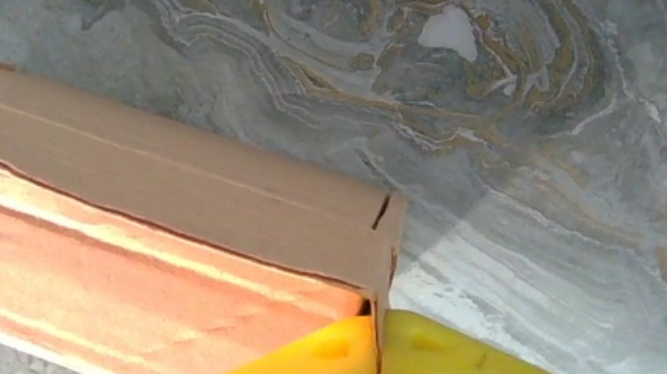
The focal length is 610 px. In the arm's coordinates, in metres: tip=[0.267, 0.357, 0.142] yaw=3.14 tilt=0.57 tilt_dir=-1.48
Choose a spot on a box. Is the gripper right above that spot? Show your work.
Box: at (135, 248)
Where the gripper would land: (397, 260)
Gap right in the image ≈ -0.038 m
Gap up in the image ≈ 0.016 m
Image right, in the arm's axes = (cos(yaw), sin(yaw)) = (cos(3.14), sin(3.14)) = (-1.000, 0.002)
Image up, in the arm's axes = (-sin(yaw), cos(yaw)) = (-0.002, -1.000)
Move = gap right · image right + gap up · image up = -0.038 · (-1.000, 0.002) + 0.016 · (-0.002, -1.000) = (0.038, -0.016) m
Goal = tip + move = (0.267, 0.357) + (0.038, -0.016) = (0.305, 0.341) m
Length of the move = √(0.038² + (-0.016)²) = 0.041 m
Lined up (within 0.02 m)? 0.041 ≥ 0.02, so no
